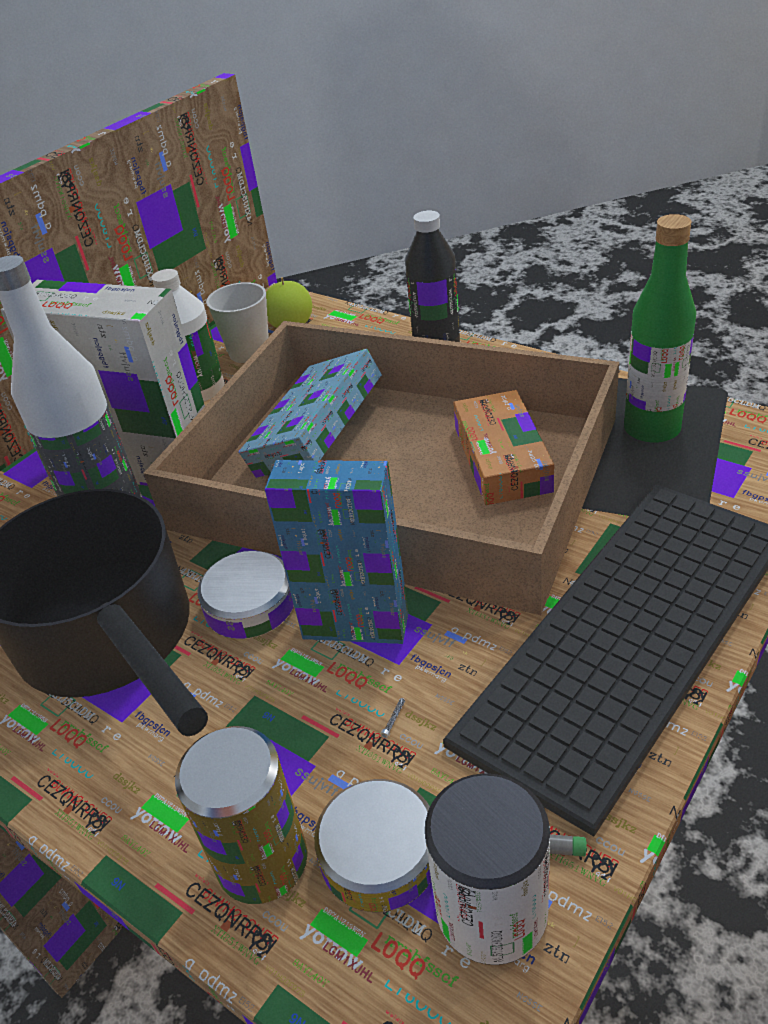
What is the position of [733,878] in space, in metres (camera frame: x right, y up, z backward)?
(0.576, -0.604, -1.493)

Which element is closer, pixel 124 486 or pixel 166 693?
pixel 166 693

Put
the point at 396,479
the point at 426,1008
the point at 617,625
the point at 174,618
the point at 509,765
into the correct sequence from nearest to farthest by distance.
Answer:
the point at 426,1008 → the point at 509,765 → the point at 617,625 → the point at 174,618 → the point at 396,479

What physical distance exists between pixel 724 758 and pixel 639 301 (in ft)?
3.551

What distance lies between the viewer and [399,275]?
3225 millimetres

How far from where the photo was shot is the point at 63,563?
2.893ft

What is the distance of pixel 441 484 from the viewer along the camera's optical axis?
0.940m

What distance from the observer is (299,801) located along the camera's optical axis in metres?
0.684

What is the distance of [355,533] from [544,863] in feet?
0.935

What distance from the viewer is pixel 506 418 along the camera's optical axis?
3.121 feet

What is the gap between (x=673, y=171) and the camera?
3504 mm

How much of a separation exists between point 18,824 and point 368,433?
1.746 ft

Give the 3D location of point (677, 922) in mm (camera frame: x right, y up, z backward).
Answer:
(470, -657, -1450)

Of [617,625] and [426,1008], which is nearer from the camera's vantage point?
[426,1008]

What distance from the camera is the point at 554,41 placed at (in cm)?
306.9

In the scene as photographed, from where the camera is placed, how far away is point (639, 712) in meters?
0.694

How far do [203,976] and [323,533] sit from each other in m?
0.319
